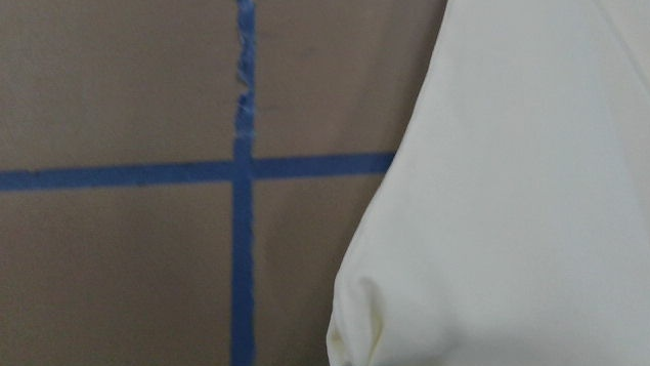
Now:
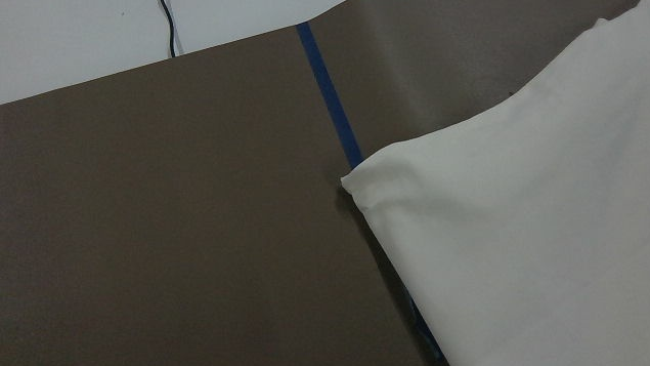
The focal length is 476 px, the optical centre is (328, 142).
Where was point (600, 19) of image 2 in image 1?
out of view
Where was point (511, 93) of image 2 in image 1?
out of view
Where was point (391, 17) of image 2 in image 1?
out of view
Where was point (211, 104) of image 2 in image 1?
out of view
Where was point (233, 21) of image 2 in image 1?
out of view
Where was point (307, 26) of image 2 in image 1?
out of view
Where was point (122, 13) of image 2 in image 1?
out of view
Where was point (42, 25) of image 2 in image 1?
out of view
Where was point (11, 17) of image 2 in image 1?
out of view
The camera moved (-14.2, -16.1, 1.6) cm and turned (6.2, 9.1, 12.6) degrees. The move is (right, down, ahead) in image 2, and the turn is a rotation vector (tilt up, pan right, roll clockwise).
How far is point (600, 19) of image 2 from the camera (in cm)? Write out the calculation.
In image 1: out of view, so can't triangulate
Estimated depth ≈ 36.2 cm
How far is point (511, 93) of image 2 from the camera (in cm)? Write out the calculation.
In image 1: out of view, so can't triangulate
Estimated depth ≈ 33.7 cm
